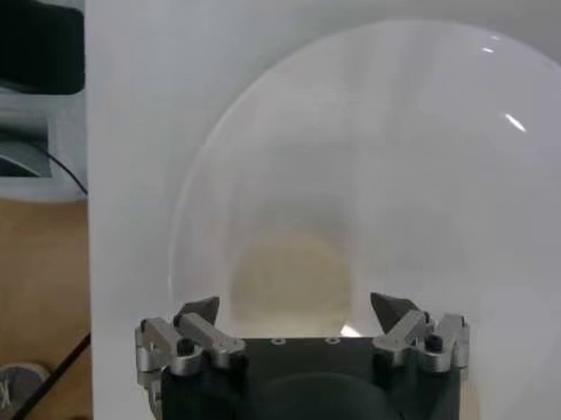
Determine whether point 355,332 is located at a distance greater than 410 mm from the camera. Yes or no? no
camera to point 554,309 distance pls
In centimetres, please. 25.1 cm
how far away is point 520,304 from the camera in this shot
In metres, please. 0.253 m
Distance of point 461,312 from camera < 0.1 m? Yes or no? no
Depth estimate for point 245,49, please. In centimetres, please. 25.8 cm
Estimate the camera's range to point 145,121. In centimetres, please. 25.8 cm
